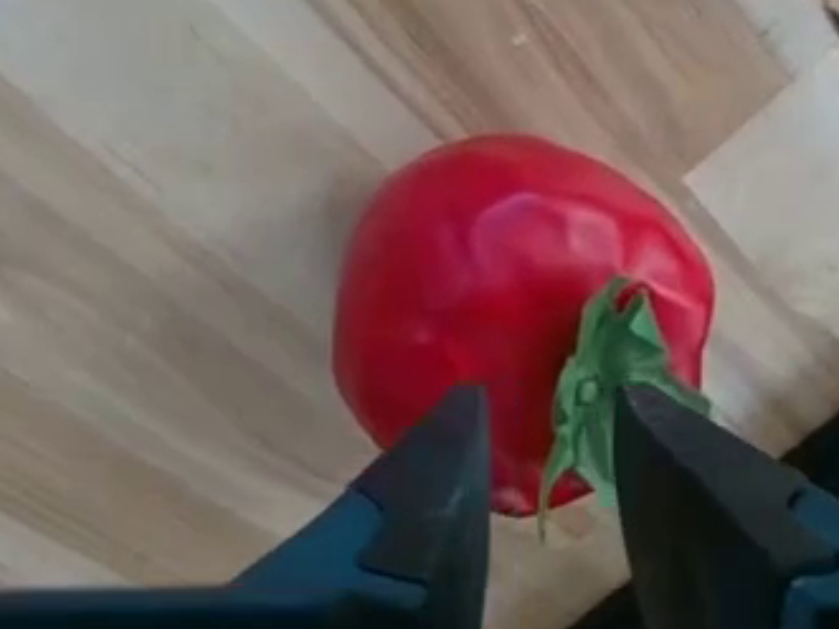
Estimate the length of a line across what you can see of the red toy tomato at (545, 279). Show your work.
Actual size ≈ 6.2 cm
Opposite edges: (360, 422), (652, 198)
Size in pixels = √((652 - 360)² + (422 - 198)²) = 368 px
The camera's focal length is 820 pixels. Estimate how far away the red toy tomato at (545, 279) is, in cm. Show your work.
Distance from the camera = focal length · actual size / size in pixels = 820 · 6.2 / 368 = 13.8 cm
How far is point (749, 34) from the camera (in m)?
0.17
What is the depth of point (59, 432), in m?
0.18
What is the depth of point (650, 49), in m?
0.17
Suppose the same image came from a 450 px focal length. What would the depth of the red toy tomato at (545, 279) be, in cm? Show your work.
Distance from the camera = focal length · actual size / size in pixels = 450 · 6.2 / 368 = 7.6 cm
